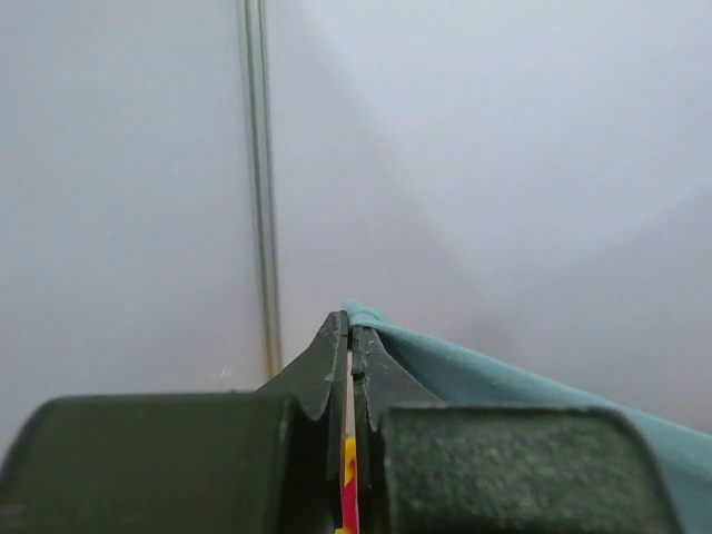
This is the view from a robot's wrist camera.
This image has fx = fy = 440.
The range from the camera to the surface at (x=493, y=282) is 739 mm.
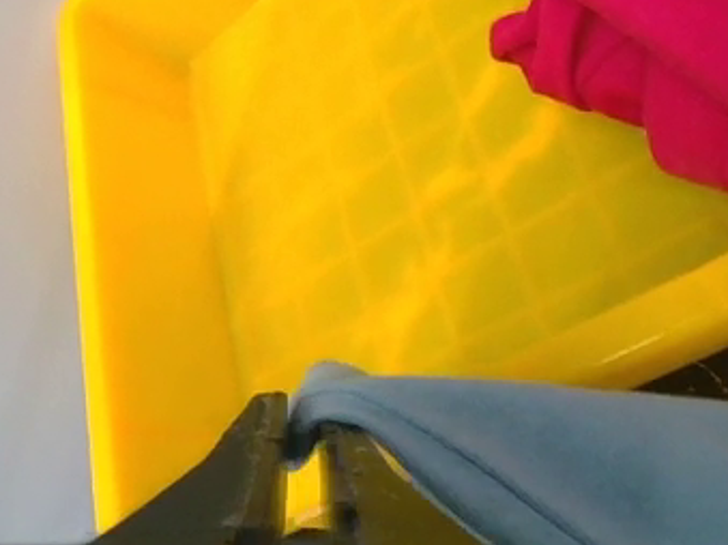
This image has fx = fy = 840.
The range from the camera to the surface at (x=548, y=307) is 239 mm.
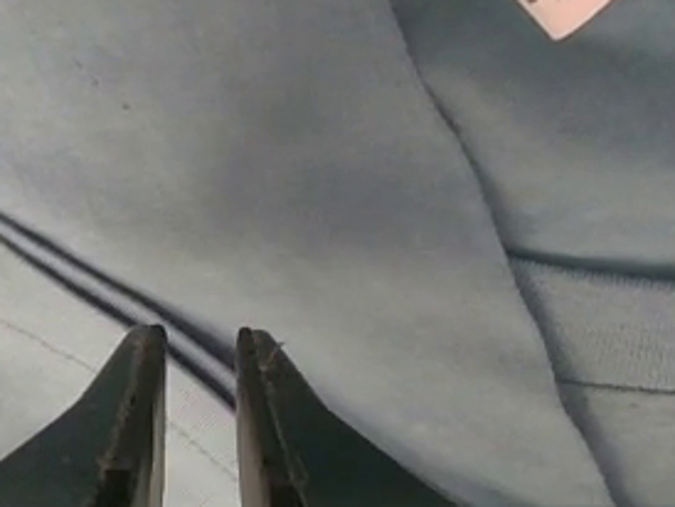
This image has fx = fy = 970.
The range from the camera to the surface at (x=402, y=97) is 142 mm.
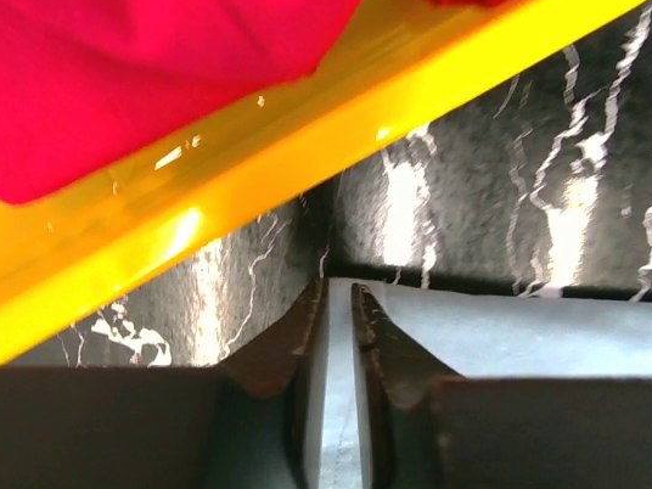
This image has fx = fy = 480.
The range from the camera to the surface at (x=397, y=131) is 100 mm.
